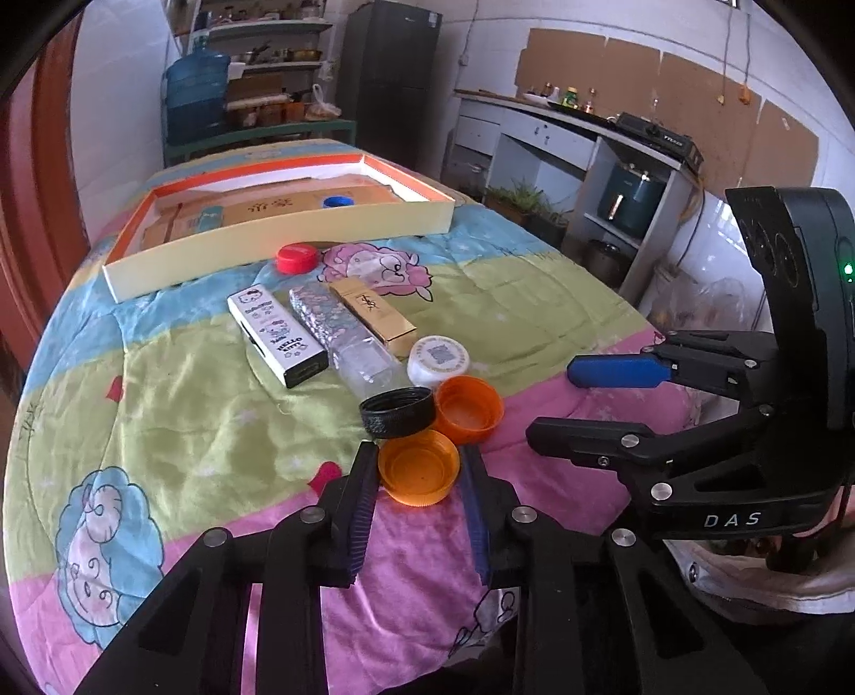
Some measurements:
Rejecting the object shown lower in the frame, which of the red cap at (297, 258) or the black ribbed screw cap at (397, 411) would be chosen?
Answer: the red cap
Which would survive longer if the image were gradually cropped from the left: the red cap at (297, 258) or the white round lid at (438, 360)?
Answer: the white round lid
